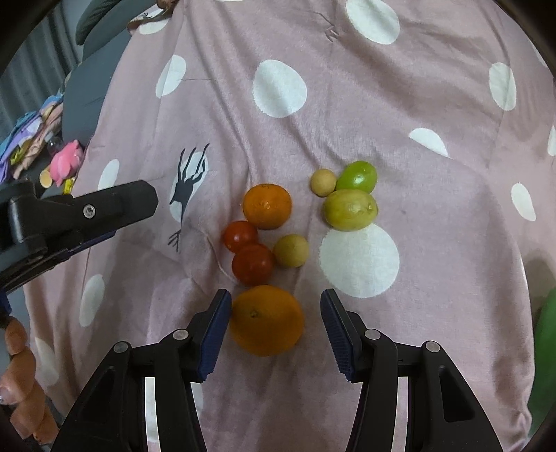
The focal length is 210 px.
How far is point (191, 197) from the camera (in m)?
0.165
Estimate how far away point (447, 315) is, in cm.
11.7
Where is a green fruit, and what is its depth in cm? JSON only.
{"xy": [357, 176], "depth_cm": 17.4}
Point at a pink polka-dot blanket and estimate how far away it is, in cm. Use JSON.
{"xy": [348, 104], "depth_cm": 19.4}
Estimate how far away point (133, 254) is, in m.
0.192
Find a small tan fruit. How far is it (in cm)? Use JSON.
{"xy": [291, 255], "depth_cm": 15.3}
